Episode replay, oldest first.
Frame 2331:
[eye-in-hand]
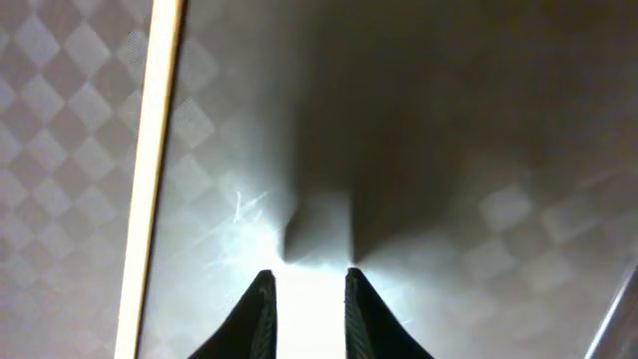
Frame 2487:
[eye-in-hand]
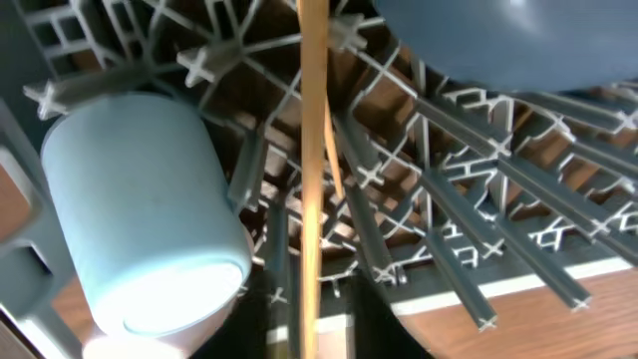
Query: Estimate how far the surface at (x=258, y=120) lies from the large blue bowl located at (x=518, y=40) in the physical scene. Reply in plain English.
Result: About 0.141 m apart.
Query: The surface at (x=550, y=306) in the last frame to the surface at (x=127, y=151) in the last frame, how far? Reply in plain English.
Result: Close to 0.388 m.
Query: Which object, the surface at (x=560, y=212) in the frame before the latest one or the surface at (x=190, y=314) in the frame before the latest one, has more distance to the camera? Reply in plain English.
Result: I'd go with the surface at (x=190, y=314) in the frame before the latest one.
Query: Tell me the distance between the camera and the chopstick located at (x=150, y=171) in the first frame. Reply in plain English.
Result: Close to 0.110 m.
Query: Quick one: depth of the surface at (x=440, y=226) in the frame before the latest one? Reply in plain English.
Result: 0.100 m or so.
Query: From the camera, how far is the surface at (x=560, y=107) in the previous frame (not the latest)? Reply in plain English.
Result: 0.086 m.
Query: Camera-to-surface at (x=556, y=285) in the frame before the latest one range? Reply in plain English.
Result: 0.100 m or so.
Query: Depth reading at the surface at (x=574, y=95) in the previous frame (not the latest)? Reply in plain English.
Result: Around 0.085 m.
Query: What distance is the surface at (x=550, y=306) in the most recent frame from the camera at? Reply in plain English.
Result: I'd say 0.318 m.
